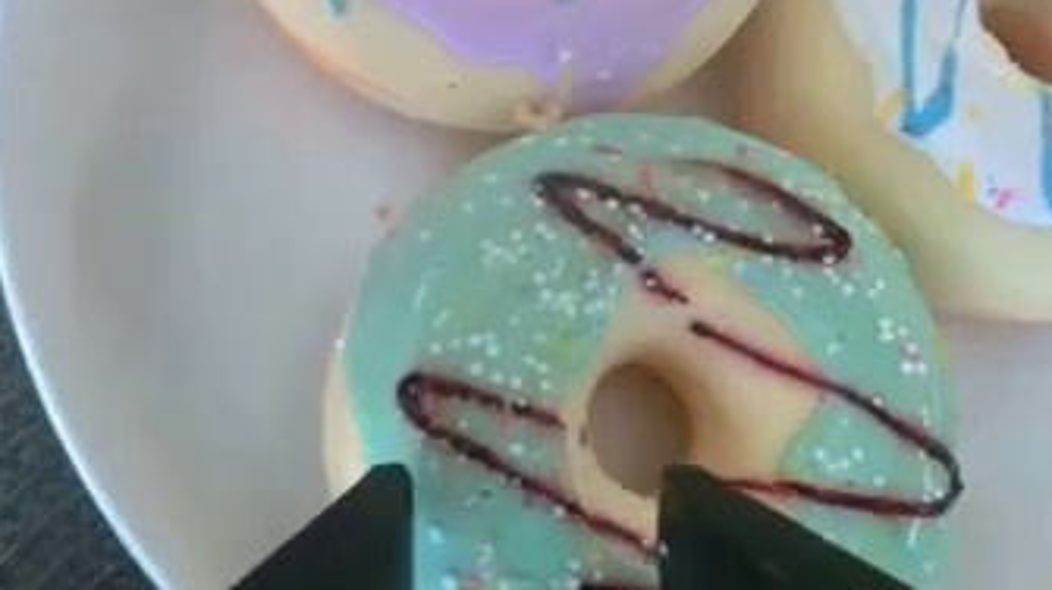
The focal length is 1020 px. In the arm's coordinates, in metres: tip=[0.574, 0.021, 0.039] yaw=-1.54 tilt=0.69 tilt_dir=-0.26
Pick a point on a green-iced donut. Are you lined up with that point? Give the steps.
Green-iced donut: at (654, 415)
Going straight down, the gripper lands at: (517, 525)
Offset right in the image ≈ 0.021 m
Offset up in the image ≈ 0.015 m
Image right, in the arm's axes = (cos(yaw), sin(yaw)) = (cos(-1.54), sin(-1.54)) = (0.031, -1.000)
Image up, in the arm's axes = (-sin(yaw), cos(yaw)) = (1.000, 0.031)
Move = offset right * image right + offset up * image up = 0.021 * (0.031, -1.000) + 0.015 * (1.000, 0.031) = (0.016, -0.021) m
New position = tip + move = (0.574, 0.021) + (0.016, -0.021) = (0.590, 0.000) m
Length of the move = sqrt(0.016^2 + (-0.021)^2) = 0.026 m
Lined up (within 0.02 m)? 0.026 >= 0.02, so no
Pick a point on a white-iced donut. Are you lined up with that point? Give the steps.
White-iced donut: at (1050, 20)
Going straight down, the gripper lands at: (517, 525)
Offset right in the image ≈ 0.088 m
Offset up in the image ≈ 0.079 m
Image right, in the arm's axes = (cos(yaw), sin(yaw)) = (cos(-1.54), sin(-1.54)) = (0.031, -1.000)
Image up, in the arm's axes = (-sin(yaw), cos(yaw)) = (1.000, 0.031)
Move = offset right * image right + offset up * image up = 0.088 * (0.031, -1.000) + 0.079 * (1.000, 0.031) = (0.082, -0.086) m
New position = tip + move = (0.574, 0.021) + (0.082, -0.086) = (0.656, -0.065) m
Length of the move = sqrt(0.082^2 + (-0.086)^2) = 0.119 m
Lined up (within 0.02 m)? 0.119 >= 0.02, so no
